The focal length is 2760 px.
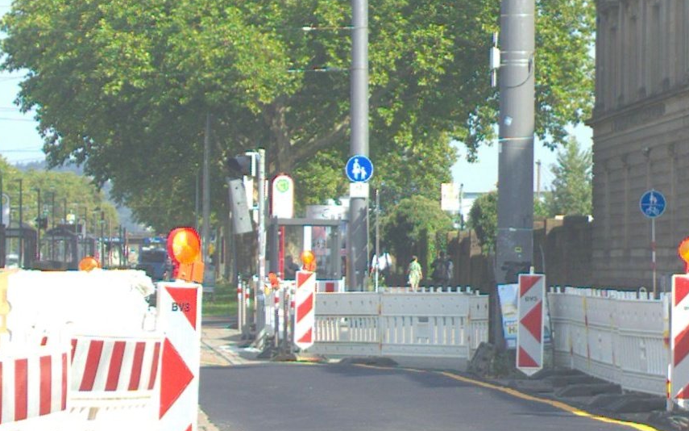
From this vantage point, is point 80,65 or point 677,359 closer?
point 677,359

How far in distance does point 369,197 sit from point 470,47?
18781mm

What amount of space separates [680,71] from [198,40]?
538 inches

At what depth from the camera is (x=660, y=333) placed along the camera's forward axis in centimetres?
2735

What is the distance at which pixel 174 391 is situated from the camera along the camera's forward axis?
589 inches

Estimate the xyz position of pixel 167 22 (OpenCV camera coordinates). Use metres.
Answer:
(-4.93, -5.33, 77.08)

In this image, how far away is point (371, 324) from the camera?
133ft

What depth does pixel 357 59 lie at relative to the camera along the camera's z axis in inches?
3004

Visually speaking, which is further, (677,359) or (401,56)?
(401,56)

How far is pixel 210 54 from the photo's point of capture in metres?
75.1

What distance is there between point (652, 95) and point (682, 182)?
8250 millimetres

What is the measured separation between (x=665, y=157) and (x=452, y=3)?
18.3m

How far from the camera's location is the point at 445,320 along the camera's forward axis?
38816mm

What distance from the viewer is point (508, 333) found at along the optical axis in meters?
34.4

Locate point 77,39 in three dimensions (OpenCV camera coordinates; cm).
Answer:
(-766, -504, 7976)

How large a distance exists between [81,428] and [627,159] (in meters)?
65.1

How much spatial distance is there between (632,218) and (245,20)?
12007 mm

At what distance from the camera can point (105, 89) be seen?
261 feet

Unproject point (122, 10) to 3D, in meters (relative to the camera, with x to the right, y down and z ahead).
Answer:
(-6.25, -5.73, 78.25)

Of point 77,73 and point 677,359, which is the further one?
point 77,73

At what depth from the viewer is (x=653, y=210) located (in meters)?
72.9
